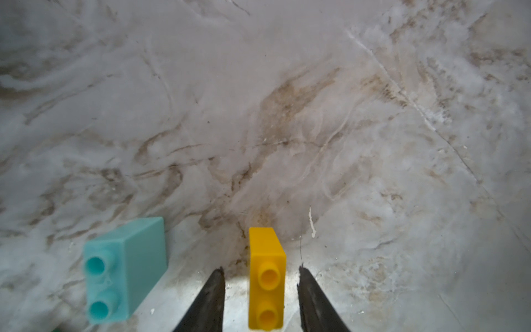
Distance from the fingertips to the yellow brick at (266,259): 23mm.
